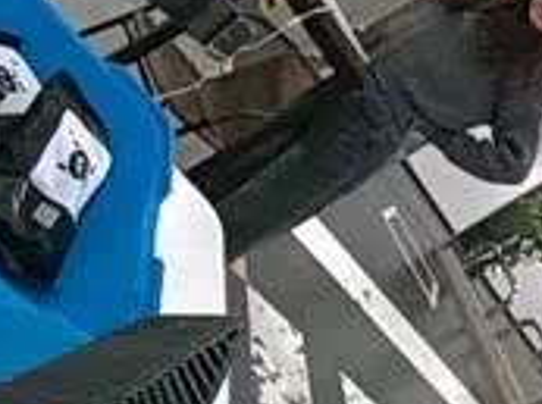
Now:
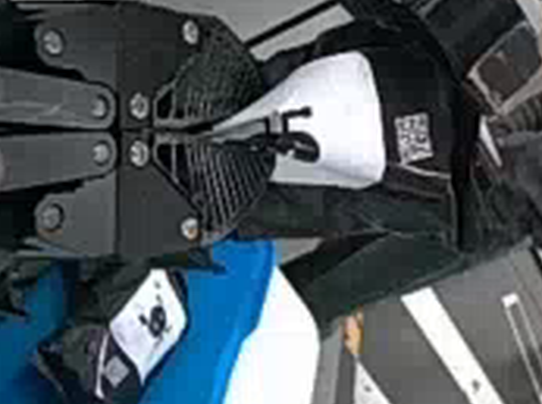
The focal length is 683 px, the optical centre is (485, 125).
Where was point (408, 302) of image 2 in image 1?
[296, 231]
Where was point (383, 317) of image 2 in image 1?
[272, 245]
